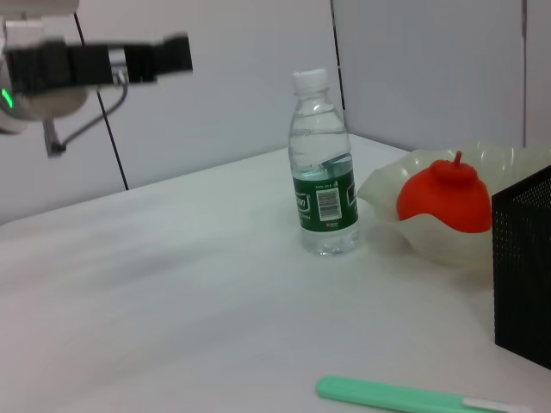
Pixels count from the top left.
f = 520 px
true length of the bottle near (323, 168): 0.178 m
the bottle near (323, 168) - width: 0.058 m
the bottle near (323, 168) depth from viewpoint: 0.483 m
